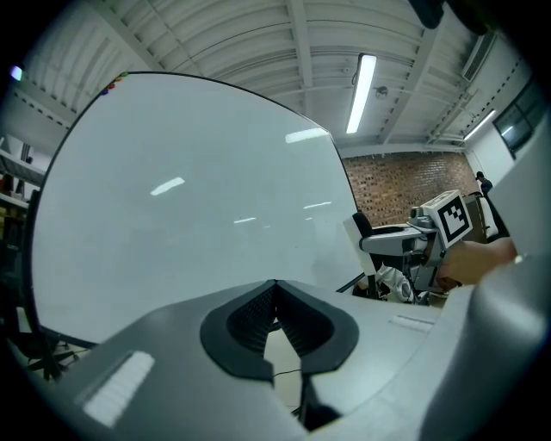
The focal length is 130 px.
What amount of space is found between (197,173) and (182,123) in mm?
184

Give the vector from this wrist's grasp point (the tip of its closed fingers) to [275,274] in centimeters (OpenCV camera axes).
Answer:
(-0.9, 8.3, 19.4)

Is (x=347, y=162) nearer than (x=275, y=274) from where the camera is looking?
No

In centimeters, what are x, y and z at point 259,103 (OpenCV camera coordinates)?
(-7.6, -52.9, 47.9)

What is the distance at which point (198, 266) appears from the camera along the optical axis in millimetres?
224

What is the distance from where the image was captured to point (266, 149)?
0.410 meters

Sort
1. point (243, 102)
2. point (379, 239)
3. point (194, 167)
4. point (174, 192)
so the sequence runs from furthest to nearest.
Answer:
point (243, 102) > point (194, 167) > point (174, 192) > point (379, 239)

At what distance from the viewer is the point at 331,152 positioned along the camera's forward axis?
2.254ft

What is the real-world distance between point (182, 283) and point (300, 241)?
1.018 feet

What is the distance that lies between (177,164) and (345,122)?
306.4 cm

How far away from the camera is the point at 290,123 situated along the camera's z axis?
0.555m

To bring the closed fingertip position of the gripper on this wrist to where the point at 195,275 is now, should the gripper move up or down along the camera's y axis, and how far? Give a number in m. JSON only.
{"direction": "down", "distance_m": 0.055}

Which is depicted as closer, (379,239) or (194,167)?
(379,239)

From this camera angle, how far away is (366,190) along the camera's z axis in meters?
2.270

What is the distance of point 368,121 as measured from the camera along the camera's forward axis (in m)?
2.057

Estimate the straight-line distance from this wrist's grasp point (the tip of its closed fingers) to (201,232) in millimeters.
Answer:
211

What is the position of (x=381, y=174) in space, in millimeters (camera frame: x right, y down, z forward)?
(2264, -956, 2257)

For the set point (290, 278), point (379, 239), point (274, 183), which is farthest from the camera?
point (274, 183)

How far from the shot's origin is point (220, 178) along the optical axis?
29.8 cm

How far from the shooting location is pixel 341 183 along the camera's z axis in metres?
0.633

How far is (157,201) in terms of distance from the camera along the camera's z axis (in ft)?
0.689

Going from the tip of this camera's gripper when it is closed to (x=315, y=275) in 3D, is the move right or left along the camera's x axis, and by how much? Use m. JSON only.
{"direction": "right", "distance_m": 0.112}

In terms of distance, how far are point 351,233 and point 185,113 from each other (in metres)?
0.541

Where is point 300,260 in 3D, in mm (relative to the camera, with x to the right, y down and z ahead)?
(70, 118, 355)

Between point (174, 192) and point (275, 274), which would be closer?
point (174, 192)

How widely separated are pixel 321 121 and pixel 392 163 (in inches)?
74.20

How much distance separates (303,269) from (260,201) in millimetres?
225
